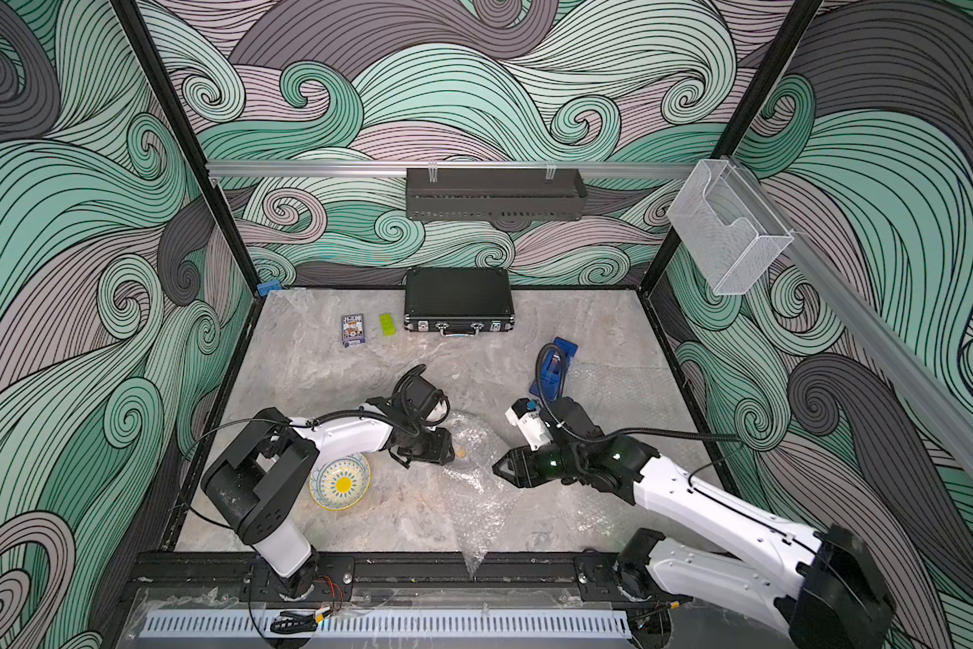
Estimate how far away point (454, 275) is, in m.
1.221
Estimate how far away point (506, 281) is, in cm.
120.3
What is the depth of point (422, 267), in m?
1.217
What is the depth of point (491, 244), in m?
1.178
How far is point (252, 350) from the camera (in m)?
1.099
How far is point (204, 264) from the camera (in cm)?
101.6
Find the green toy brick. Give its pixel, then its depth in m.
(387, 322), 1.138 m
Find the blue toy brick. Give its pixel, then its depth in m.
(264, 289), 1.246 m
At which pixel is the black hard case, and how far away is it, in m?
(445, 299), 1.146 m
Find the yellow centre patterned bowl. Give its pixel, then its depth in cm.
(341, 485), 85.7 cm
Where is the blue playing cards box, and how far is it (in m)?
(352, 325), 1.125 m
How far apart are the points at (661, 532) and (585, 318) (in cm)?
62.5
